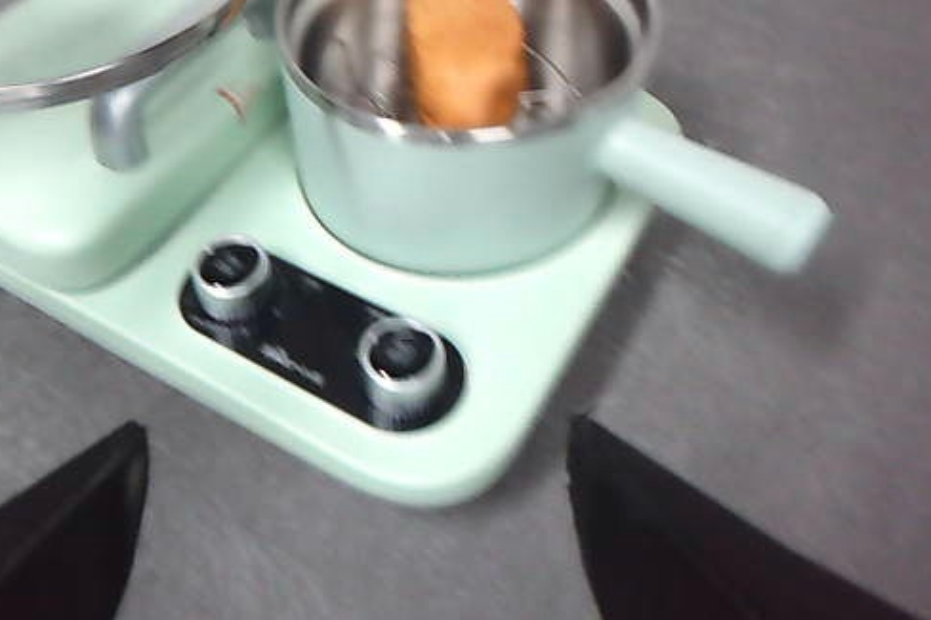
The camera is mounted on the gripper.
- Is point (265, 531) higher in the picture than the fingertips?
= no
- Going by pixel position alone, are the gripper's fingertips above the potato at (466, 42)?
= no
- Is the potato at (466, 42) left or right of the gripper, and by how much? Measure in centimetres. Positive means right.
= 4.7
